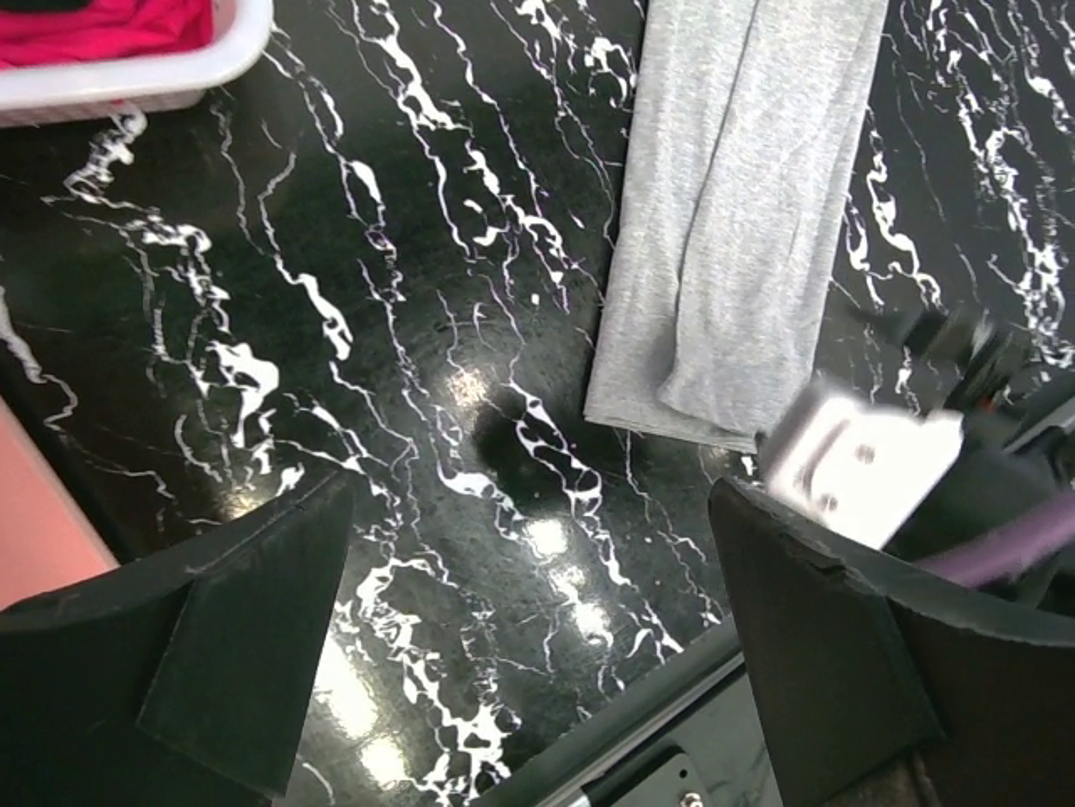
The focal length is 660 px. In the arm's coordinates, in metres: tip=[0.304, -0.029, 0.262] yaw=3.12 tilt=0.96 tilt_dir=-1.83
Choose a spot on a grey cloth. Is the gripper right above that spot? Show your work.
Grey cloth: at (751, 96)
Spot straight below the gripper: (399, 462)
Offset right in the picture ≈ 0.236 m
Offset up in the picture ≈ 0.260 m
Picture right, in the arm's axes = (cos(yaw), sin(yaw)) = (cos(3.12), sin(3.12)) = (-1.000, 0.022)
Picture up, in the arm's axes = (-sin(yaw), cos(yaw)) = (-0.022, -1.000)
Move = offset right × picture right + offset up × picture up = 0.236 × (-1.000, 0.022) + 0.260 × (-0.022, -1.000) = (-0.242, -0.255) m
Target = tip + move = (0.304, -0.029) + (-0.242, -0.255) = (0.062, -0.284) m
Length of the move = √((-0.242)² + (-0.255)²) = 0.352 m
Lined up (within 0.02 m)? 0.352 ≥ 0.02, so no
